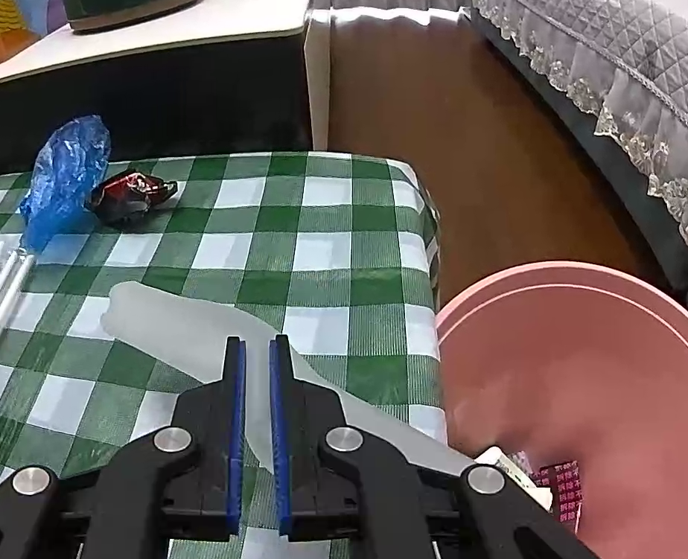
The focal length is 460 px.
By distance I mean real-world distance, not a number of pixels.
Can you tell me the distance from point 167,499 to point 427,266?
214 millimetres

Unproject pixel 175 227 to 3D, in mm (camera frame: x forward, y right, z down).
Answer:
(283, -109, -34)

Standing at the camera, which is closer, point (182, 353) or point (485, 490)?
point (485, 490)

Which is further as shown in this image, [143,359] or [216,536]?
[143,359]

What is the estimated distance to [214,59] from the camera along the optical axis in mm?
287

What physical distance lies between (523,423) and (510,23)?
112.5cm

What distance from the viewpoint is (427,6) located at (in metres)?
1.78

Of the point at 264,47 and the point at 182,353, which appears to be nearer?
the point at 182,353

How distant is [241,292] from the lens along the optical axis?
0.798ft

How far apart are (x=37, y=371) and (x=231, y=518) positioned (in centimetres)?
19.6

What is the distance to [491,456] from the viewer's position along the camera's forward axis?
396 mm

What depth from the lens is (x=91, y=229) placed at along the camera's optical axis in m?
0.28

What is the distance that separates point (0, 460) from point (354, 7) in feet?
6.89

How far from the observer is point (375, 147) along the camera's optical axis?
0.96m

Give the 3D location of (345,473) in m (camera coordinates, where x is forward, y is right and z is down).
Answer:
(0.076, 0.001, 0.034)

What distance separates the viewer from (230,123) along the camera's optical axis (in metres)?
0.33

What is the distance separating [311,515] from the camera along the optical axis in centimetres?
6.8

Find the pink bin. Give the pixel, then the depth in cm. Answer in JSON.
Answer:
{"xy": [629, 423], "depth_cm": 31.9}
